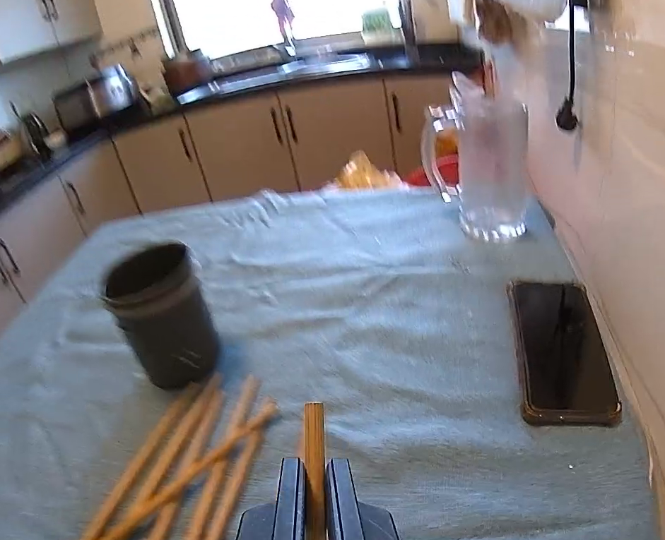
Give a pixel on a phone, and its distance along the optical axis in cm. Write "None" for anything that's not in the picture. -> (563, 351), 31.0 centimeters
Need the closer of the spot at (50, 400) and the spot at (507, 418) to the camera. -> The spot at (507, 418) sits closer.
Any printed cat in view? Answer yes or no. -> no
